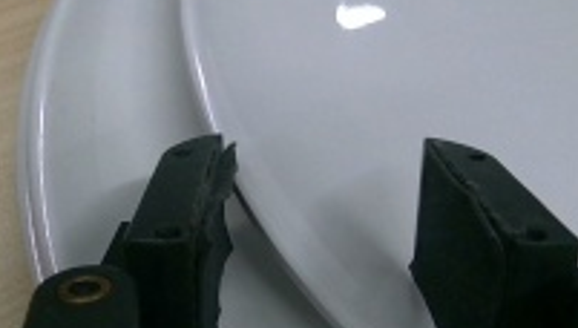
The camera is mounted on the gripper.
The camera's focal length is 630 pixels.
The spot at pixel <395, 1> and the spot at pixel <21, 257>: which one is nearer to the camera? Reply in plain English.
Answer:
The spot at pixel <21, 257> is nearer the lens.
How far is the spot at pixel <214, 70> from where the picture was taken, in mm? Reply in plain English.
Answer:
Roughly 111 millimetres from the viewpoint.
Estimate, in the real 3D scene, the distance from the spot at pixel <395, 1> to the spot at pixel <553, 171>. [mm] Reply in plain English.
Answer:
Close to 57 millimetres.
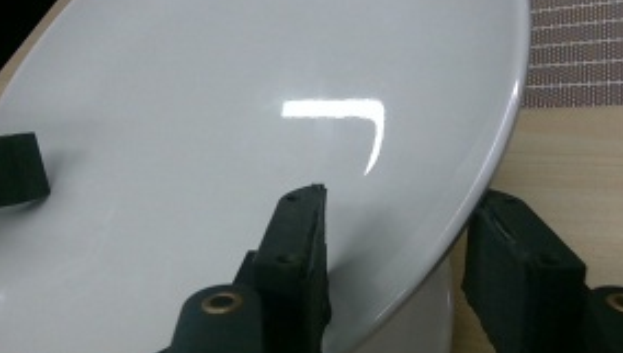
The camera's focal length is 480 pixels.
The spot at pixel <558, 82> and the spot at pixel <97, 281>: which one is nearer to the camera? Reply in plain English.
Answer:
The spot at pixel <97, 281> is nearer the lens.
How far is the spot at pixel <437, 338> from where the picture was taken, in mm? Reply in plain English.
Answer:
Roughly 161 millimetres from the viewpoint.
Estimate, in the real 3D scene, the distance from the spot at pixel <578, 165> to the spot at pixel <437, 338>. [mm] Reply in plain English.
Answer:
Close to 88 millimetres.
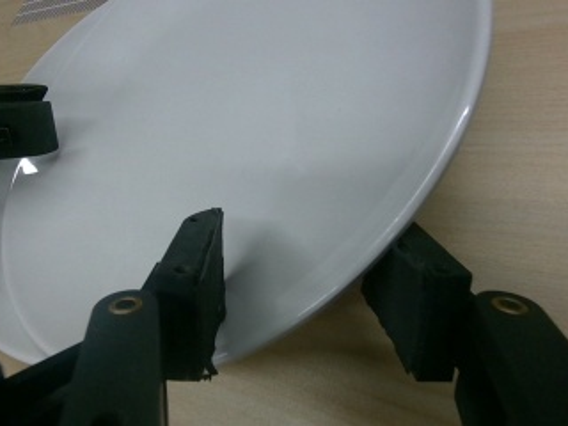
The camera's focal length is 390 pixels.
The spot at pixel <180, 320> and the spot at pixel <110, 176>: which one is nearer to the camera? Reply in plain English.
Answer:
The spot at pixel <180, 320> is nearer the lens.
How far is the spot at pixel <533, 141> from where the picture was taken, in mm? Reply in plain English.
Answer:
Roughly 128 millimetres from the viewpoint.
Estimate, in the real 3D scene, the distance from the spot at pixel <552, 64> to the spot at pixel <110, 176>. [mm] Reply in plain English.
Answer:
Close to 176 millimetres.
